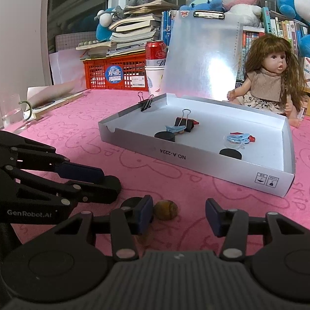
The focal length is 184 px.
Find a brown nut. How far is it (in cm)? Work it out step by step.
Pixel: (166, 209)
Edge pixels: (166, 199), (166, 221)
Size in the image = 221 - 199 = 22 px
Physical size ≈ 2.1 cm
Depth = focal length * physical size / size in the image = 184 * 2.1 / 22 = 17.6 cm
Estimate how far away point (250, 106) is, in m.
0.469
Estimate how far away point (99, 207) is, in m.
0.179
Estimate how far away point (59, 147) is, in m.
0.285
